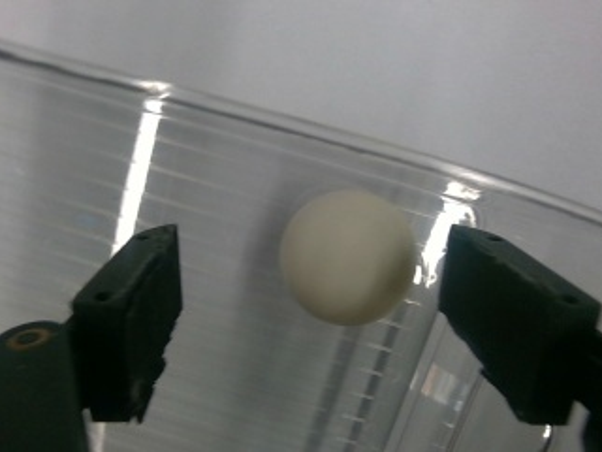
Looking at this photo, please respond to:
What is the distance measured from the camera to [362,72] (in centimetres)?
14.4

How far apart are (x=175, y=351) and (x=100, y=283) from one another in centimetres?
10.2

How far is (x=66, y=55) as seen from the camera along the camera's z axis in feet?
0.470

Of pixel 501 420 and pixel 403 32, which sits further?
pixel 501 420

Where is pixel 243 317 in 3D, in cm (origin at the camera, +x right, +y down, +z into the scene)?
(-2.3, 3.6, 16.1)

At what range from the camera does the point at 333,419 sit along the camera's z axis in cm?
16.9

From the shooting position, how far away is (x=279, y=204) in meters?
0.152

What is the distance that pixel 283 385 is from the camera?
16.7cm

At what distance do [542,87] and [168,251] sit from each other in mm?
137

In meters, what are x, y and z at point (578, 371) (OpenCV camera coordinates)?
(0.045, 0.024, 0.069)

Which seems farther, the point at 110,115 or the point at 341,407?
the point at 341,407

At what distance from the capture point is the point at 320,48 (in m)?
0.143

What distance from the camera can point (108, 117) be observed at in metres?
0.147

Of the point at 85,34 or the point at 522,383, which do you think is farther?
the point at 85,34

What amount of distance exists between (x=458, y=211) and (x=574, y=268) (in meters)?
0.050

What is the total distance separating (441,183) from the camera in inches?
5.98

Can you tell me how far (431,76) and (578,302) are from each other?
100mm

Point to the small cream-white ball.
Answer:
(348, 257)
